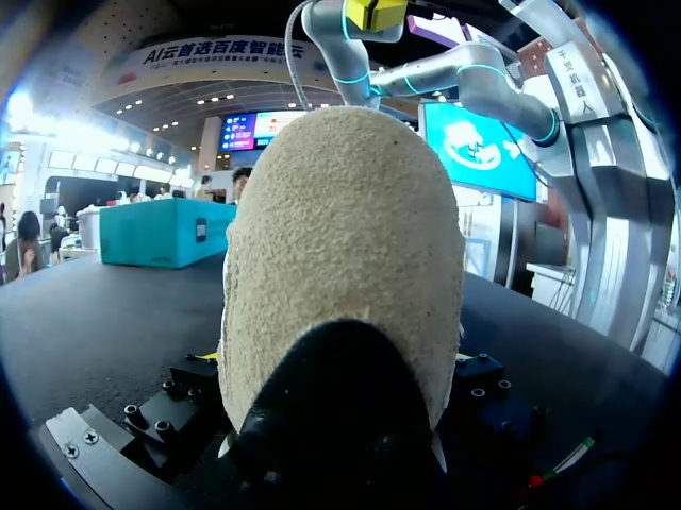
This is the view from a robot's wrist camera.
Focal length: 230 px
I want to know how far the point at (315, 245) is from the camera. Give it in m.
0.056 metres
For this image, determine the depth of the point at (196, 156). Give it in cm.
580.2 centimetres
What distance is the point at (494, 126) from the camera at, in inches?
49.0 inches
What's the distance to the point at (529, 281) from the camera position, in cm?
153.8 centimetres
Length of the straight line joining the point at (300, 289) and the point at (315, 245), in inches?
0.5 inches
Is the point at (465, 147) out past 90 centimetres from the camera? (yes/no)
yes
